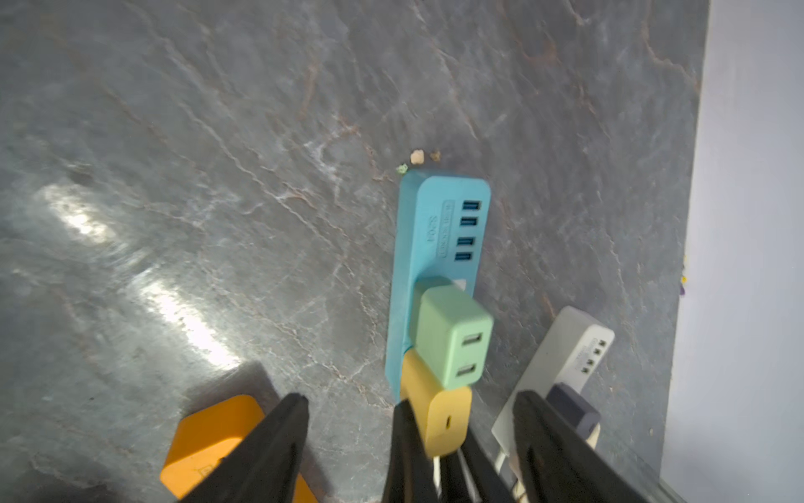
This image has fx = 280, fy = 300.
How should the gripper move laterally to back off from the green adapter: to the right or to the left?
left
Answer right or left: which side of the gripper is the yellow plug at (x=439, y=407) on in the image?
right
